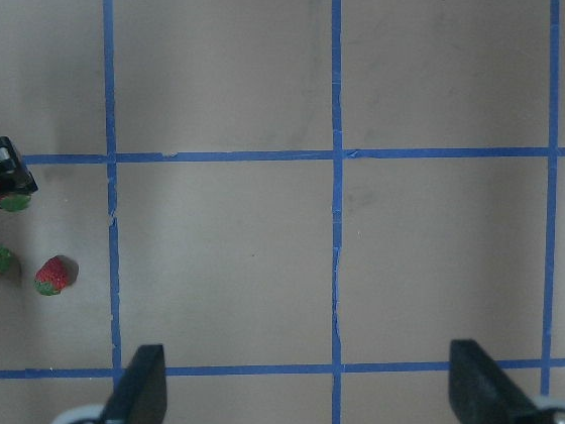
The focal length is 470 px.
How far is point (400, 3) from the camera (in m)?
0.498
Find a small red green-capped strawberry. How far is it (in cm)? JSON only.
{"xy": [50, 279], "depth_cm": 48.4}
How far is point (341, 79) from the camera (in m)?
0.503
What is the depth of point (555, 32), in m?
0.503
